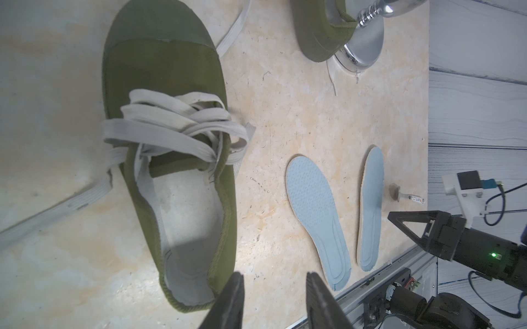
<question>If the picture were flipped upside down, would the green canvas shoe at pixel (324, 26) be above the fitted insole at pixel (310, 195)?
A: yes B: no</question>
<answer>B</answer>
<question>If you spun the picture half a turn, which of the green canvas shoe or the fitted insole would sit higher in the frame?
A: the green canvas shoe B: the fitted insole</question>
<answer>B</answer>
